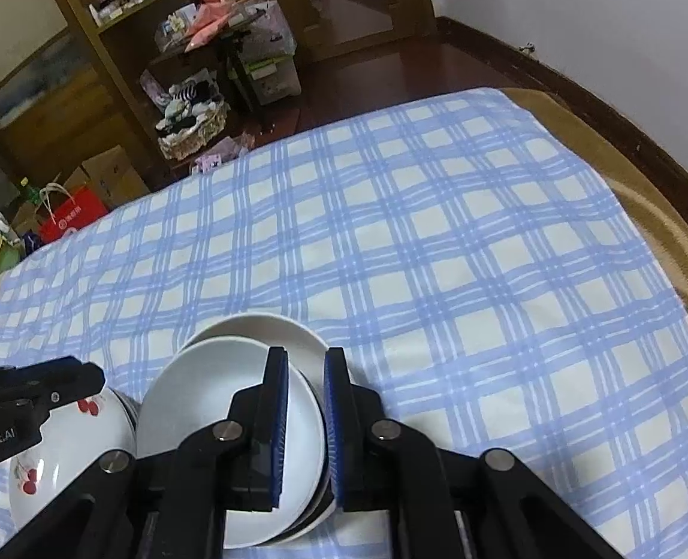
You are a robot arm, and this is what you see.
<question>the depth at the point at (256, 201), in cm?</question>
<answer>Roughly 38.8 cm.</answer>
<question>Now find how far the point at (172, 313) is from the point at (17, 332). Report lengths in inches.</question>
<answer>Roughly 12.9 in.</answer>
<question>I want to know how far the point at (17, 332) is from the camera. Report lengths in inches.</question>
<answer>Roughly 15.0 in.</answer>
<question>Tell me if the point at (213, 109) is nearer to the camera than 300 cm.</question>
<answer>Yes.</answer>
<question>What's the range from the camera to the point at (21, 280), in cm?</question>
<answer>Roughly 45.1 cm.</answer>
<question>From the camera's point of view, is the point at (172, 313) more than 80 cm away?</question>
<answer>No.</answer>
